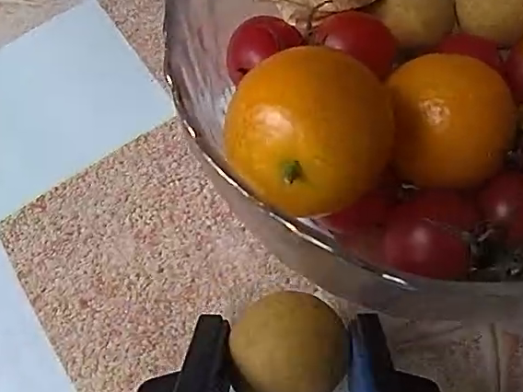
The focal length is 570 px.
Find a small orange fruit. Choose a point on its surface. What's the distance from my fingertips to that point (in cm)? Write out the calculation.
Where the fingertips would meet: at (288, 334), depth ≈ 13.1 cm
Small orange fruit: at (455, 108), depth ≈ 11.1 cm
Ahead = object depth - fingertip depth = 11.1 - 13.1 = -2.0 cm
Right of the fingertips ≈ 3.4 cm
Down from the fingertips ≈ -5.1 cm
Straight-line distance = √(ahead² + right² + down²) = √((-2.0)² + 3.4² + (-5.1)²) = 6.4 cm
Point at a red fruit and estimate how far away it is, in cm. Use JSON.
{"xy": [261, 37], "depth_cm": 12.1}
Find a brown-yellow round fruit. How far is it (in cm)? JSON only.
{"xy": [285, 344], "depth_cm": 10.3}
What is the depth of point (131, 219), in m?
0.14
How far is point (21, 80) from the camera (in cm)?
16.8
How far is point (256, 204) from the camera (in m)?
0.10
